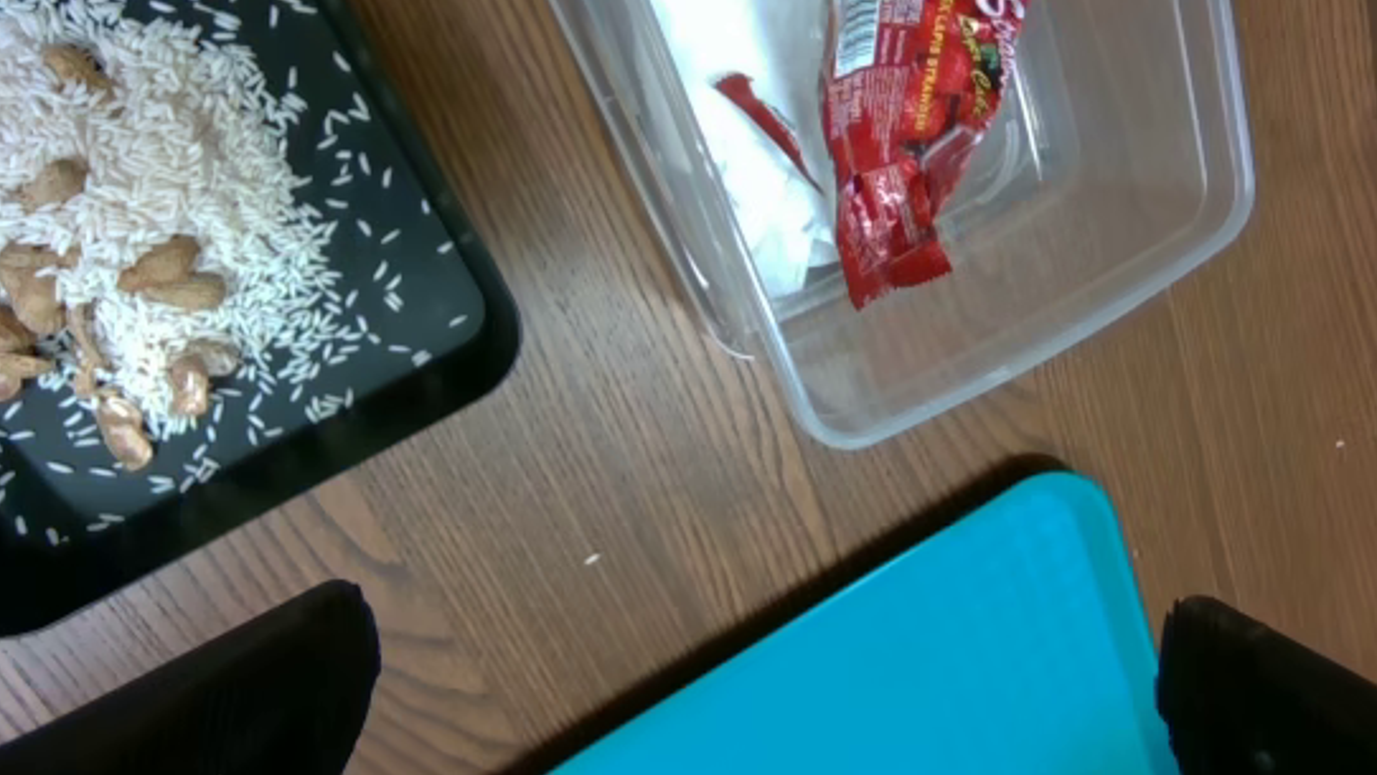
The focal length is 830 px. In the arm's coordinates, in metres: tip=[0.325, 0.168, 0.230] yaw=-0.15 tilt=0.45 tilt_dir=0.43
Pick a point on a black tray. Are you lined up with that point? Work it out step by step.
Black tray: at (110, 527)
Spot straight below the gripper: (534, 298)
Offset right in the picture ~ -0.142 m
Offset up in the picture ~ -0.071 m
Picture right, in the arm's axes = (cos(yaw), sin(yaw)) = (cos(-0.15), sin(-0.15)) = (0.989, -0.149)
Picture up, in the arm's axes = (-sin(yaw), cos(yaw)) = (0.149, 0.989)
Move = offset right * picture right + offset up * picture up = -0.142 * (0.989, -0.149) + (-0.071) * (0.149, 0.989) = (-0.151, -0.049) m
Goal = tip + move = (0.325, 0.168) + (-0.151, -0.049) = (0.174, 0.119) m
Length of the move = sqrt((-0.151)**2 + (-0.049)**2) = 0.159 m
Lined up (within 0.02 m)? 0.159 >= 0.02, so no
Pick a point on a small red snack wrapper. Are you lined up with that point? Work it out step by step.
Small red snack wrapper: at (928, 13)
Spot straight below the gripper: (534, 298)
Offset right in the picture ~ 0.121 m
Offset up in the picture ~ 0.099 m
Picture right, in the arm's axes = (cos(yaw), sin(yaw)) = (cos(-0.15), sin(-0.15)) = (0.989, -0.149)
Picture up, in the arm's axes = (-sin(yaw), cos(yaw)) = (0.149, 0.989)
Move = offset right * picture right + offset up * picture up = 0.121 * (0.989, -0.149) + 0.099 * (0.149, 0.989) = (0.134, 0.080) m
Goal = tip + move = (0.325, 0.168) + (0.134, 0.080) = (0.459, 0.248) m
Length of the move = sqrt(0.134**2 + 0.080**2) = 0.156 m
Lined up (within 0.02 m)? 0.156 >= 0.02, so no
